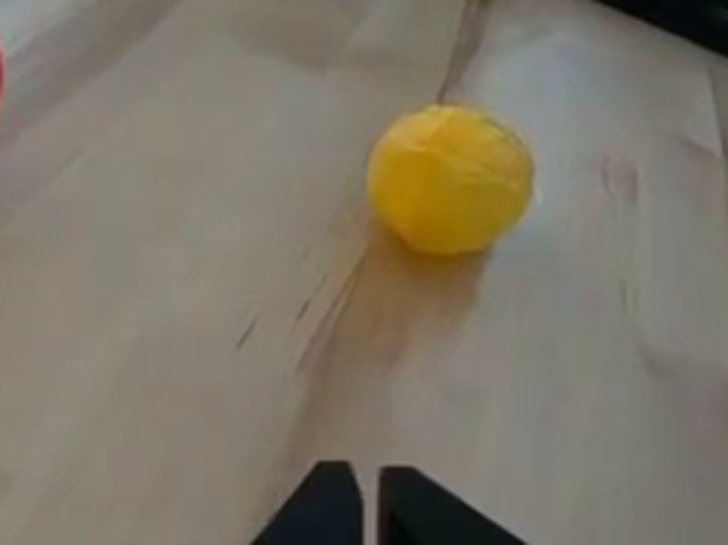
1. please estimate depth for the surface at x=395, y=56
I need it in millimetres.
Roughly 434 millimetres from the viewpoint.
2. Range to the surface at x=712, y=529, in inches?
10.0 inches from the camera.
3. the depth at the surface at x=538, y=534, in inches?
It's roughly 9.0 inches from the lens.
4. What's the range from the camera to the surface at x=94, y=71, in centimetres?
Looks like 33.1 centimetres.
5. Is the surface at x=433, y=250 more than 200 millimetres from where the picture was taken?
yes
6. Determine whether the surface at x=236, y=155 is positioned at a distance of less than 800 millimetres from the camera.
yes
